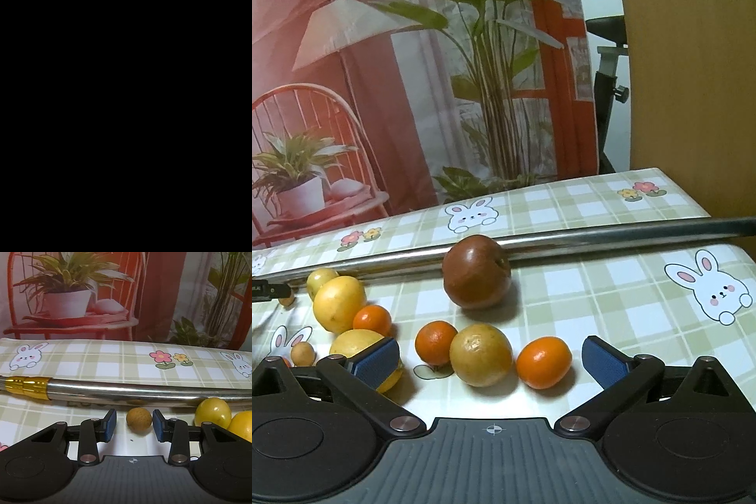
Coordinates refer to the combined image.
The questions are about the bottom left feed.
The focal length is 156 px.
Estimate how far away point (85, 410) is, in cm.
18.3
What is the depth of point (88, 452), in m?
0.065
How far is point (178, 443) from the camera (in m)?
0.072
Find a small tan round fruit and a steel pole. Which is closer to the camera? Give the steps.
Small tan round fruit: at (138, 419), depth ≈ 15.9 cm
Steel pole: at (137, 392), depth ≈ 18.2 cm
Compare the depths: 15.9 < 18.2
Answer: small tan round fruit
